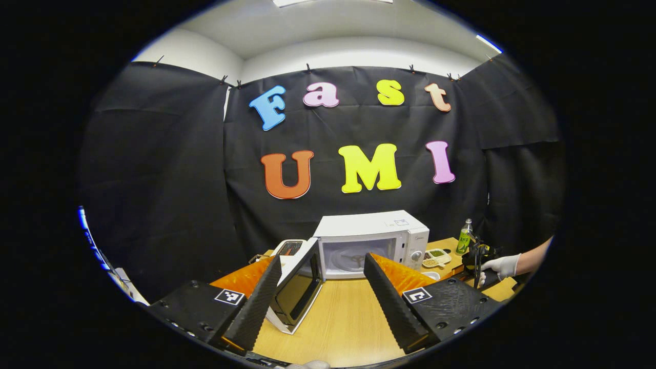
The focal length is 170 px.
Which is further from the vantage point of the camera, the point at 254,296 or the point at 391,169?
the point at 391,169

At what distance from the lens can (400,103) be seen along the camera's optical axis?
852mm

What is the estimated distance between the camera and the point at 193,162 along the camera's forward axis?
2.180 ft

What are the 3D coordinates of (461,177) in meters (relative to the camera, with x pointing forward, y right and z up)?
(0.790, 0.874, 0.073)

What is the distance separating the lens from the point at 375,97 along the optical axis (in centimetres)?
86.5

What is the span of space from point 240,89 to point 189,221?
105.3 cm

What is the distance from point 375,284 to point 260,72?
1.493 metres

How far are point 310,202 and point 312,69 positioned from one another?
1044mm

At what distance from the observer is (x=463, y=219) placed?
0.803 meters

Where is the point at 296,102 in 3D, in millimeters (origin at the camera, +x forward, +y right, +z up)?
(905, -185, 608)

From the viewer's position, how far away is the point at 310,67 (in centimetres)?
89.4

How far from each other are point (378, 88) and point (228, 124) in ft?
3.335

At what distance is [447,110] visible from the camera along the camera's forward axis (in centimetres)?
77.0

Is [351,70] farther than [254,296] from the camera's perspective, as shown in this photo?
Yes

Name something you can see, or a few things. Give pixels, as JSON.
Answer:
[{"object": "microwave", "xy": [369, 241]}]

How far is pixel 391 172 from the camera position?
2.899ft

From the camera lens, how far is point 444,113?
783 mm
